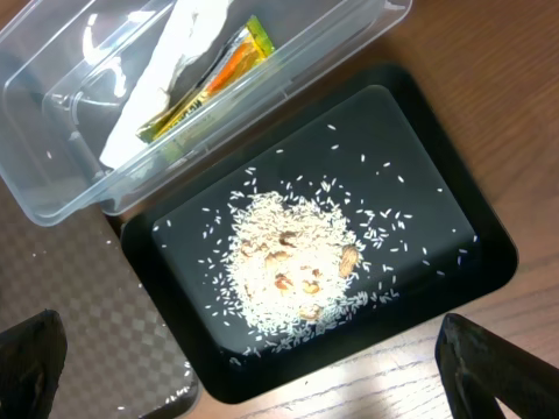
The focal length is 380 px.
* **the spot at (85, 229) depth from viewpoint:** 0.366 metres
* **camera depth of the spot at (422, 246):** 0.322 metres
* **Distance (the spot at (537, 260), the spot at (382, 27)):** 0.217 metres
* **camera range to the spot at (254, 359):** 0.358 metres
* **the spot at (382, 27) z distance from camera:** 0.299 metres
